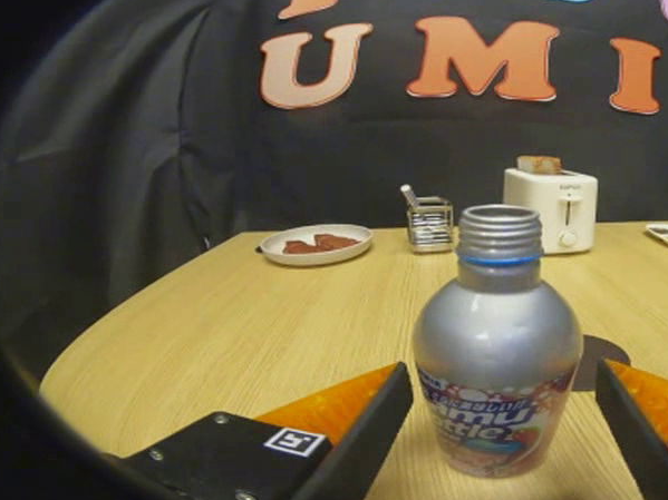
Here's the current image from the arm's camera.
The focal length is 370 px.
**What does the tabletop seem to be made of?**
Light-colored wood

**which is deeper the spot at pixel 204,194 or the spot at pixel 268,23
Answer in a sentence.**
Between the spot at pixel 204,194 and the spot at pixel 268,23, the greater distance from the camera belongs to the spot at pixel 204,194.

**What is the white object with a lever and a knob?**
A toaster

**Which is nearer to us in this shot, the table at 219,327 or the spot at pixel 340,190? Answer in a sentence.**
Of the two, the table at 219,327 and the spot at pixel 340,190, the one nearest the camera is the table at 219,327.

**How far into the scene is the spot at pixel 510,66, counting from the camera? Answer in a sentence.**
The estimated depth of the spot at pixel 510,66 from the camera is 56.3 cm.

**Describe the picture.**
A gripper is positioned around an open silver bottle on a wooden table, with a plate of brown food, a small wire rack and a white toaster behind it, and orange letters on a black backdrop.

